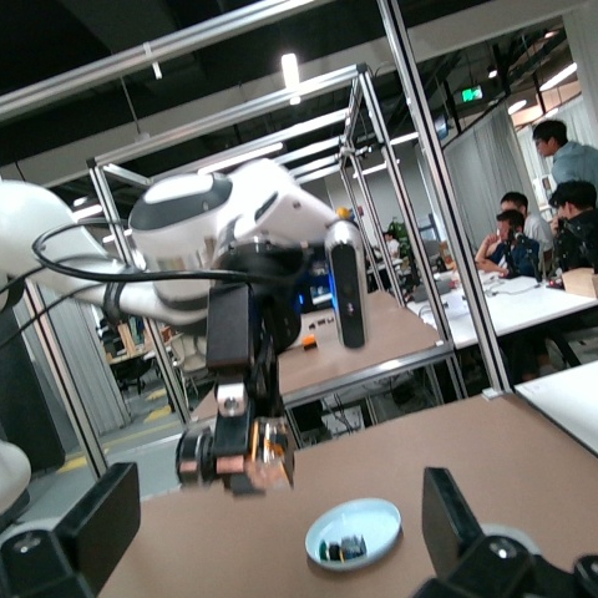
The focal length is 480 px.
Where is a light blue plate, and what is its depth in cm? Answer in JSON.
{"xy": [368, 517], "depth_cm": 91.7}
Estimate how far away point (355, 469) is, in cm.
115.9
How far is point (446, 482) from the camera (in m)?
0.133
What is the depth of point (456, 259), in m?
1.327
